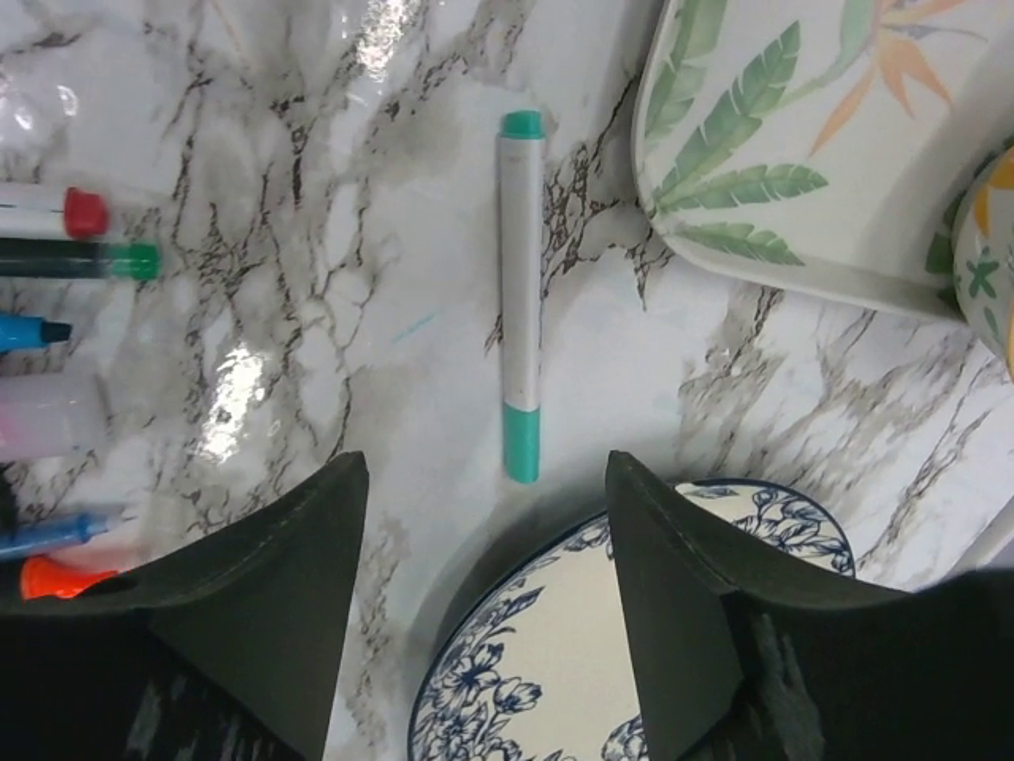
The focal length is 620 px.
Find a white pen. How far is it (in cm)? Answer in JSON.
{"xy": [523, 135], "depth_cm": 17.2}
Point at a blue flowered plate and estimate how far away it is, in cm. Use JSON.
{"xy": [529, 680], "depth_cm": 27.3}
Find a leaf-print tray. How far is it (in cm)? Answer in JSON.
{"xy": [815, 135], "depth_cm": 20.5}
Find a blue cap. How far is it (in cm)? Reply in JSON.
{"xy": [518, 424], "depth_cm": 21.3}
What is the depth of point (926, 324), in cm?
26.6
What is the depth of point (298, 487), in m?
0.120
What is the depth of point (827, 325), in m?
0.249
